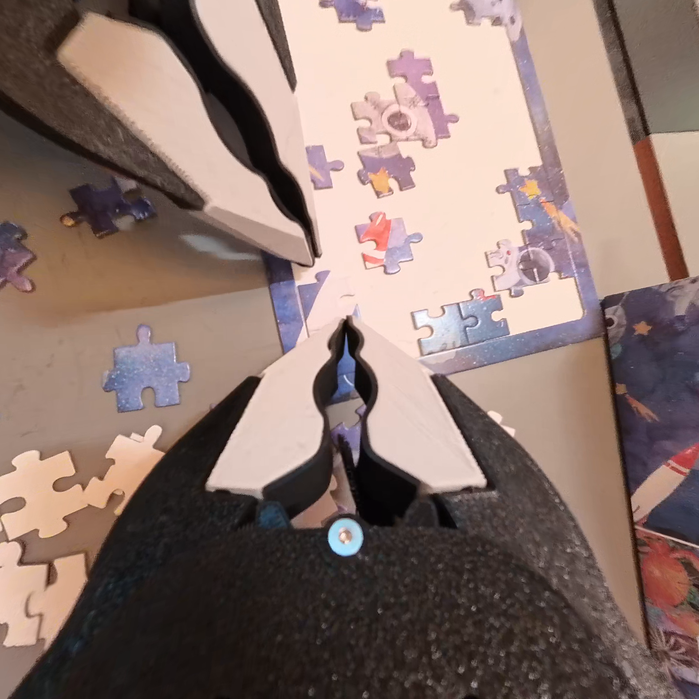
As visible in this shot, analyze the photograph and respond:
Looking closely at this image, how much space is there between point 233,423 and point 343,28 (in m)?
0.25

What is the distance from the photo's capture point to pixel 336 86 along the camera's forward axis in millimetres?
182

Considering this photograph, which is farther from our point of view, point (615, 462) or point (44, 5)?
point (615, 462)

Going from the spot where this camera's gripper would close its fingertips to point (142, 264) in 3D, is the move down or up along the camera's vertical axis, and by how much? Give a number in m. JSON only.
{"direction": "up", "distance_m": 0.028}

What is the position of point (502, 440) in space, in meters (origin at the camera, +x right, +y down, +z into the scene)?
(0.039, 0.023, 0.074)

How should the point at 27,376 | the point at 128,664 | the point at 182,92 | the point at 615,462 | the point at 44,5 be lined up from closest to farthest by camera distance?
the point at 128,664
the point at 44,5
the point at 182,92
the point at 27,376
the point at 615,462

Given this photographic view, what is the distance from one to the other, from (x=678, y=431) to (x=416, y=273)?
0.580 feet

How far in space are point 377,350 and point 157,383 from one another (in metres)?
0.11

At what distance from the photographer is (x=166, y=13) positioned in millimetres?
84

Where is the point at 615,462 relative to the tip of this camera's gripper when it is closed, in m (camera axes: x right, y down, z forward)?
(0.176, 0.090, 0.041)

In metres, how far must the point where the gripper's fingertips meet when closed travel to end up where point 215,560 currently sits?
0.12

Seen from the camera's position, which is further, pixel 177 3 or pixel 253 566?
pixel 177 3

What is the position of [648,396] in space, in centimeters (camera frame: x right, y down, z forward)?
(18.5, 2.9, 18.2)

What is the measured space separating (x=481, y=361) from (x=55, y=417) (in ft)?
0.74

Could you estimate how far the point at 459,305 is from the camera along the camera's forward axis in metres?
0.18

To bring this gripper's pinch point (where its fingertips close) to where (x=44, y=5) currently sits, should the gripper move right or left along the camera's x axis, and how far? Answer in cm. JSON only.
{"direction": "left", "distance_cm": 6.2}

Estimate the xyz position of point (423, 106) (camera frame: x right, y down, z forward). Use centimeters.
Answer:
(4.9, -15.9, 19.2)

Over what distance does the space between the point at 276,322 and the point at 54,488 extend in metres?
0.12

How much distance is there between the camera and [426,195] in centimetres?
18.8

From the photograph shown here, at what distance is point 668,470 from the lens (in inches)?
6.84

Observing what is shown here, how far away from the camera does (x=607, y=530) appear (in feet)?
0.61

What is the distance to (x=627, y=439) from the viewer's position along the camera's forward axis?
19.1cm

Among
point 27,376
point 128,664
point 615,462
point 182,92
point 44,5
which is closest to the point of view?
point 128,664

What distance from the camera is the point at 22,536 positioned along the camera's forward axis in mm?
128

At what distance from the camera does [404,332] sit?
175 mm

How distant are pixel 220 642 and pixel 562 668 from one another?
0.05 meters

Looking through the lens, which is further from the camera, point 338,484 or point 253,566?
point 338,484
